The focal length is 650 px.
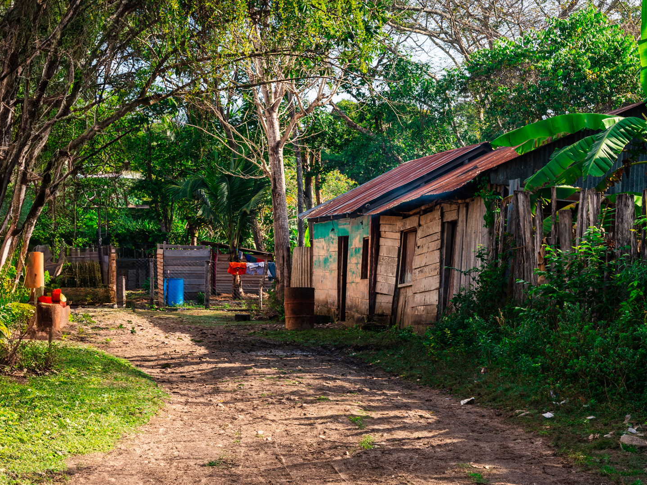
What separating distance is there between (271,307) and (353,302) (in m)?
4.17

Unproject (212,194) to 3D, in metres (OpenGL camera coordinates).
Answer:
(-4.50, 1.94, -26.27)

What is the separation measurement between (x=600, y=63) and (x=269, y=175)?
10.4 meters

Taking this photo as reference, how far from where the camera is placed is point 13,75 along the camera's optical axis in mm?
8871

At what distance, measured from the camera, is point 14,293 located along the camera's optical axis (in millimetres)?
9429

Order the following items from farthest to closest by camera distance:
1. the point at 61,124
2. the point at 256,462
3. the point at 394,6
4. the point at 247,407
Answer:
the point at 394,6, the point at 61,124, the point at 247,407, the point at 256,462

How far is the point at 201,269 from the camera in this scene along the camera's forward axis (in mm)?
22959

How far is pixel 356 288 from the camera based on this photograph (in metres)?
15.6

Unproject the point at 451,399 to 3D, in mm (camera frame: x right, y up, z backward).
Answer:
(1456, -1783, -7351)

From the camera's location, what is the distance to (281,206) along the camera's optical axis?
62.6ft

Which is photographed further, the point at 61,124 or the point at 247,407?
the point at 61,124

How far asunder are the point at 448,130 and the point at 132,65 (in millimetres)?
19124

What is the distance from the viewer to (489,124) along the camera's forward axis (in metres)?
25.3

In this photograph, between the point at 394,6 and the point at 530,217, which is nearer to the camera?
the point at 530,217

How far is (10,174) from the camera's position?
9.04 m

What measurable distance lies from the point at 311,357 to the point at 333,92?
9647 mm

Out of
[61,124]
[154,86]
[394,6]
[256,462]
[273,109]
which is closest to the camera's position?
[256,462]

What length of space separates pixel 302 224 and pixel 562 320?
1652 centimetres

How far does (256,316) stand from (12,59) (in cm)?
1130

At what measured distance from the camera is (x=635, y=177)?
43.3 ft

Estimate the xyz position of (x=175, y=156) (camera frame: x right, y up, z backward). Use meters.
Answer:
(-6.63, 3.84, -28.99)

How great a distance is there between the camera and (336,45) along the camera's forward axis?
10.1 m

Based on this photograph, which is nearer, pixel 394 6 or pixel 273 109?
pixel 273 109
